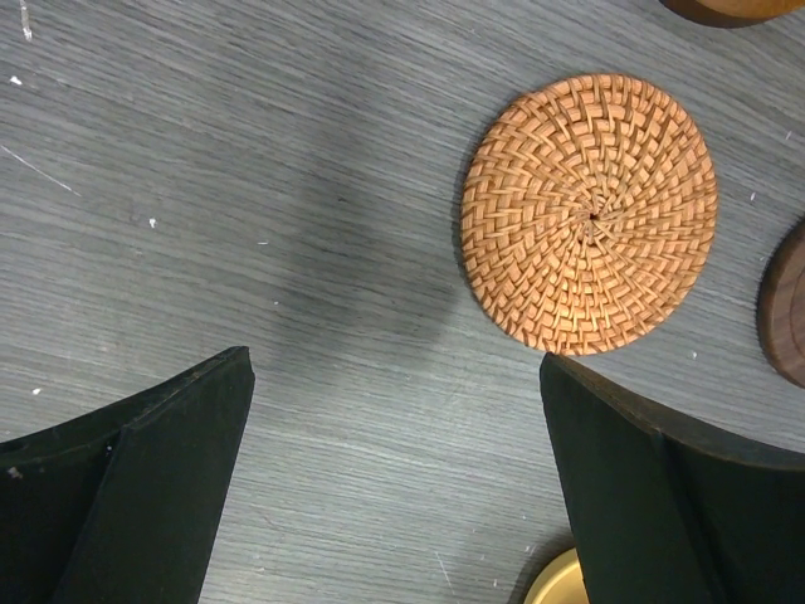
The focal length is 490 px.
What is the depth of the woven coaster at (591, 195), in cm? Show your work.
Real size ~ 10.4 cm
Edges: (589, 76), (589, 352)
Apparent size = 352 - 76 = 276 px
Distance from the camera = focal length * real size / apparent size = 490 * 10.4 / 276 = 18.5 cm
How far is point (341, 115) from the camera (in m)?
0.168
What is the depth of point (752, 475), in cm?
6.1
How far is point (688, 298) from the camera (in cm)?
20.9
